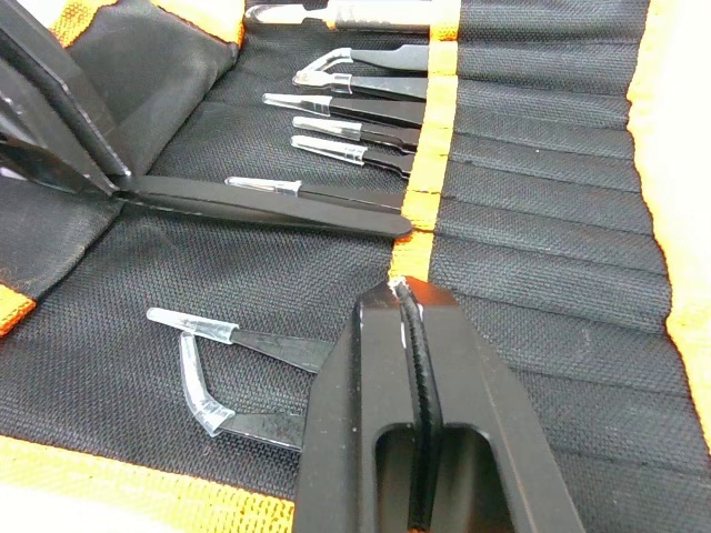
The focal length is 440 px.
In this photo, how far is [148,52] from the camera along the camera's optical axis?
0.487ft

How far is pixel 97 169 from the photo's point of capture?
11.5 centimetres

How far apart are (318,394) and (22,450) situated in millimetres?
66

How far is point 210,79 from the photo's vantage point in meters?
0.157

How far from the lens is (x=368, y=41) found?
15.8cm

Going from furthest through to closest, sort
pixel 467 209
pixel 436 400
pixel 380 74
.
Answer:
pixel 380 74 > pixel 467 209 > pixel 436 400

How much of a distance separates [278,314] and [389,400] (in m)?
0.050

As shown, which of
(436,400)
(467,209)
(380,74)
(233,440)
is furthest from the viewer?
(380,74)

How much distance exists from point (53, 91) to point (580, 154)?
0.144 metres

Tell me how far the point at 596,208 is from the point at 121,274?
0.126 metres

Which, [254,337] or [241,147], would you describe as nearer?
[254,337]

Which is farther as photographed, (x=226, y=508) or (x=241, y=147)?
(x=241, y=147)

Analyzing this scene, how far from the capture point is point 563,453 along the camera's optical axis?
82 millimetres

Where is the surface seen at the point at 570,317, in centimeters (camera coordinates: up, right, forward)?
(-1.2, 4.9, 9.9)

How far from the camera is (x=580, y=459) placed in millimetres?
81

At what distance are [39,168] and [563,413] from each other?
139 millimetres

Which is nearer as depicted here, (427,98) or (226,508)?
(226,508)

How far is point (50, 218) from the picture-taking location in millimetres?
117

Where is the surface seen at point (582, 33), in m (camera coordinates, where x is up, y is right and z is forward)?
(0.075, 0.074, 0.141)

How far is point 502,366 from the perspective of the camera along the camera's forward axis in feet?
0.224

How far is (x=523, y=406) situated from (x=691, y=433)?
1.86 inches

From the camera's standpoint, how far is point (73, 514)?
78 millimetres

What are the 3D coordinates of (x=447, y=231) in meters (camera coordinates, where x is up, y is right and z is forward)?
(0.008, 0.024, 0.115)
